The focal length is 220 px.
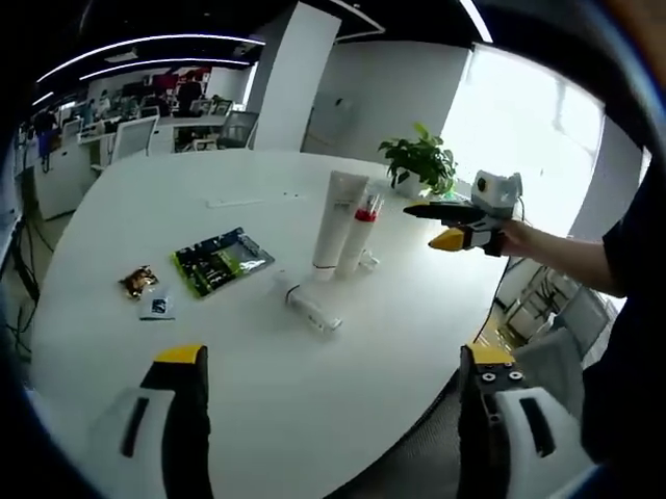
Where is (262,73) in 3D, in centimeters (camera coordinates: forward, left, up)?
(205.6, 97.4, 230.5)

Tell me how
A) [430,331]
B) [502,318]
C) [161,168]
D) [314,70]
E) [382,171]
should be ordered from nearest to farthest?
[430,331]
[161,168]
[382,171]
[502,318]
[314,70]

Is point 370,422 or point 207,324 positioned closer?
point 370,422

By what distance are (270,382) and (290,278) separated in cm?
17.9

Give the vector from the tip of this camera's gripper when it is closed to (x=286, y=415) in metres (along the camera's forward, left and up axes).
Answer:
(0.057, 0.052, -0.127)

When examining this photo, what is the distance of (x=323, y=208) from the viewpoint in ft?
2.01

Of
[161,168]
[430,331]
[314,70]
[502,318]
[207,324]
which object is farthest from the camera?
[314,70]

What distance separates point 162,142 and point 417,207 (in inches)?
92.03

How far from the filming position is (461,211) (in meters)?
0.31

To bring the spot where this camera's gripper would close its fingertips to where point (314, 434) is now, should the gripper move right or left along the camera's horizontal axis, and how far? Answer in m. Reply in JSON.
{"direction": "left", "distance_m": 0.021}

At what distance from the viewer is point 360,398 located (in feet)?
0.72

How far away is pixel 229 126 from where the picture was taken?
177.0cm

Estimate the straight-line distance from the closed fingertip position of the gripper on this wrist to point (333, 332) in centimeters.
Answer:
18.2

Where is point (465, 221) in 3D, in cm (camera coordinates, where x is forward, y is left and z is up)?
(30.5, -20.4, 4.4)

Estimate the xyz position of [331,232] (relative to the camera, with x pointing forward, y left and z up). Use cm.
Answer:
(31.8, 0.9, 2.5)

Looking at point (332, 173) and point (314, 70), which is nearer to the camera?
point (332, 173)

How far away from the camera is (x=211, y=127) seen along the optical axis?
6.246 ft

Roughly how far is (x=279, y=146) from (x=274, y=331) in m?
2.98

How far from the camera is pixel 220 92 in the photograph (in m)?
3.84

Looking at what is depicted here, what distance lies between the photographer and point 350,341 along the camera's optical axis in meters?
0.29

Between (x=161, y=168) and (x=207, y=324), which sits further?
(x=161, y=168)

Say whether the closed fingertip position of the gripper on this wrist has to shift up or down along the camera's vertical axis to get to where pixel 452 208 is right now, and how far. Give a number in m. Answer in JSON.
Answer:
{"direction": "up", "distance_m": 0.117}

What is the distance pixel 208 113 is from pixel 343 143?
2360mm

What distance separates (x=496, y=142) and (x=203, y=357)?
265.0 centimetres

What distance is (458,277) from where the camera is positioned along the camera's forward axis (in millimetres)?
519

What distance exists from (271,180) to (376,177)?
2.160 feet

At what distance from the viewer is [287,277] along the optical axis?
35.4 cm
